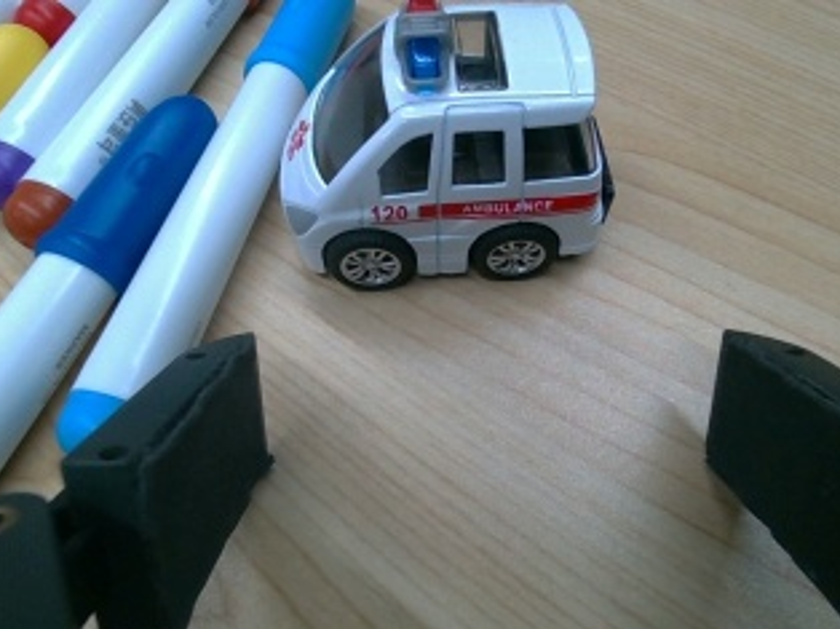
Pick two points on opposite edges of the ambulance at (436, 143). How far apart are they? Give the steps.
True size ≈ 6.0 cm
Opposite edges: (281, 156), (599, 130)
Size in the image = √((599 - 281)² + (156 - 130)²) = 319 px
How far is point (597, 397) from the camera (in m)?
0.108
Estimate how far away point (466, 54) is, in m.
0.097
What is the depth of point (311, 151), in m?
0.108
